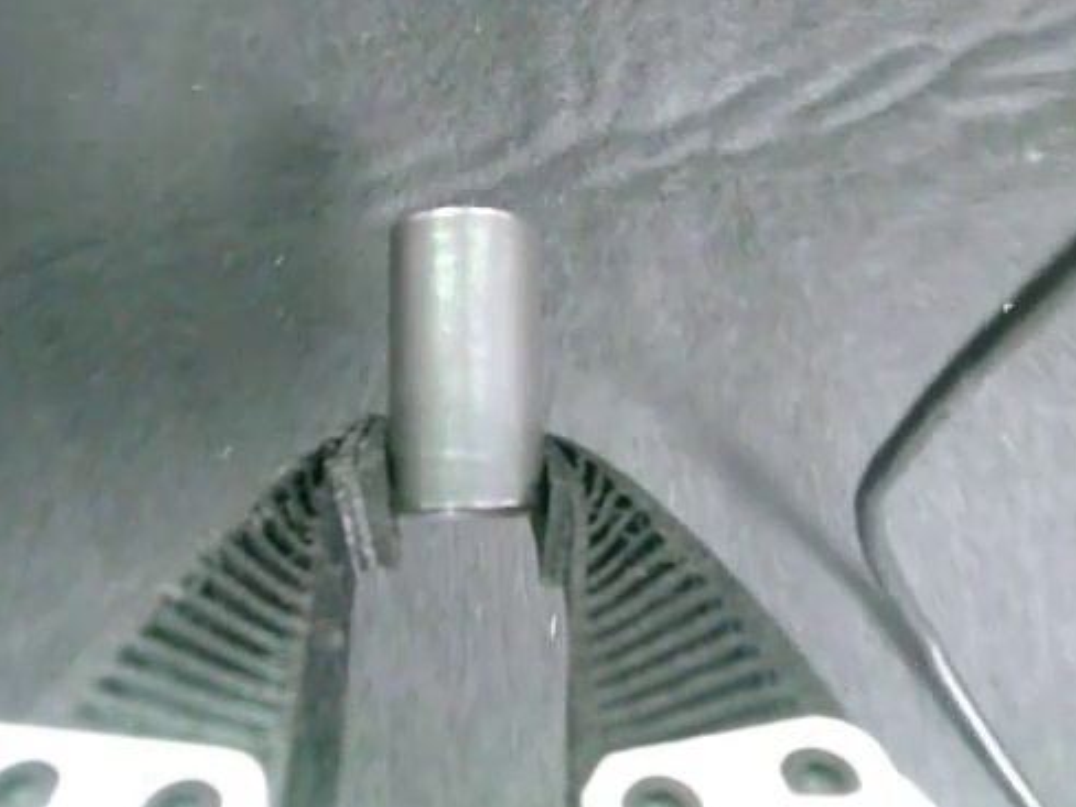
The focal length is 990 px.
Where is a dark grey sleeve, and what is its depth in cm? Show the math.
Location: (464, 347)
Edge pixels: (465, 206), (465, 512)
Size in pixels = 512 - 206 = 306 px
True size ~ 3.9 cm
Distance = focal length * true size / size in pixels = 990 * 3.9 / 306 = 12.6 cm
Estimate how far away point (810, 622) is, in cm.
17.5
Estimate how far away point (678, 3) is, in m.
0.17
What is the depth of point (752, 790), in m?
0.07
